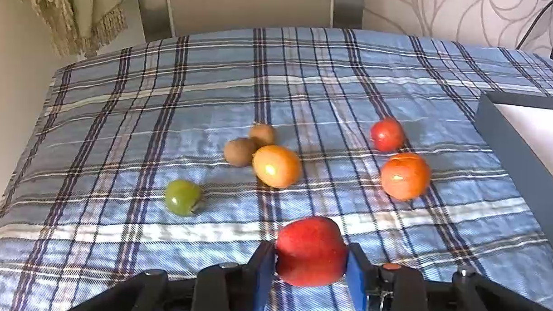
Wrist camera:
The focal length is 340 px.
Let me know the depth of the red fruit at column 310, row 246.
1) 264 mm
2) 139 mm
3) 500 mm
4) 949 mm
2

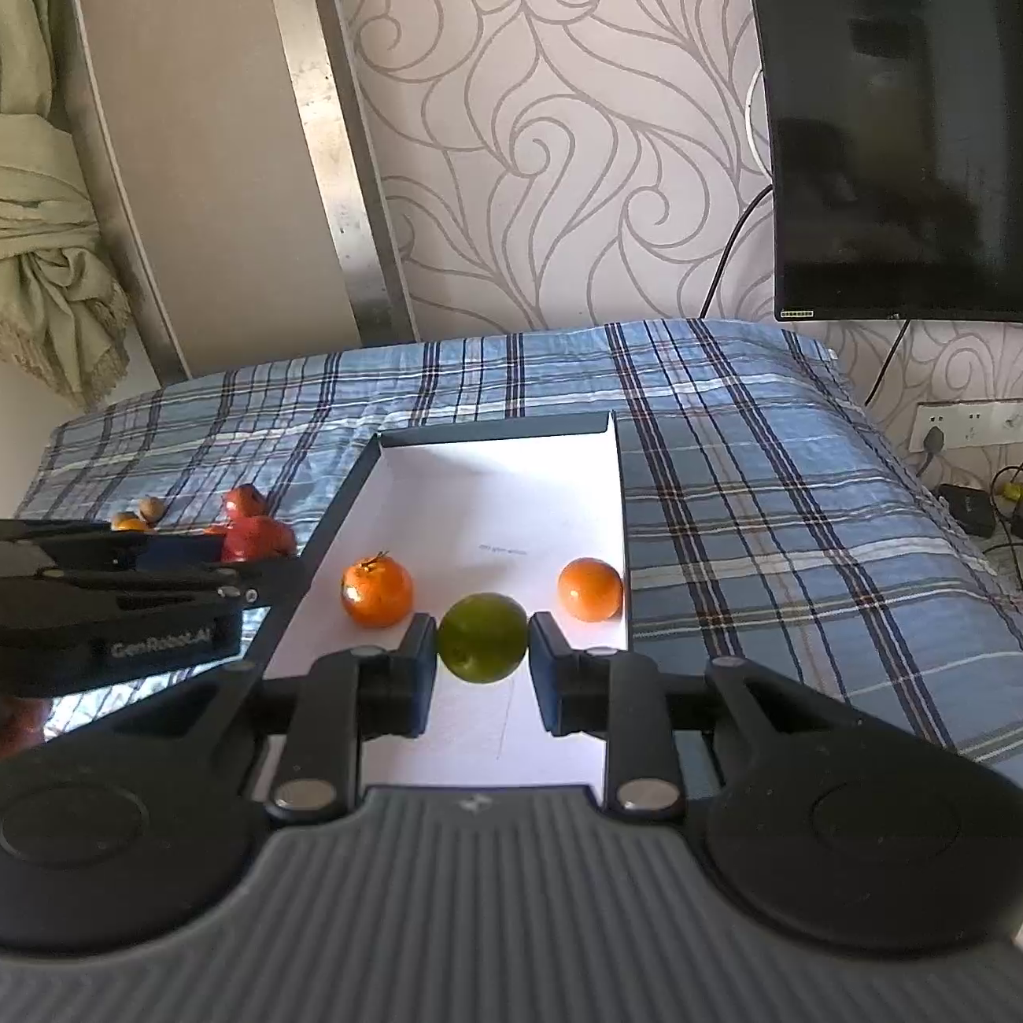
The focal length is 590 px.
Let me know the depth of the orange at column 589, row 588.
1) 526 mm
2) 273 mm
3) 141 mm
2

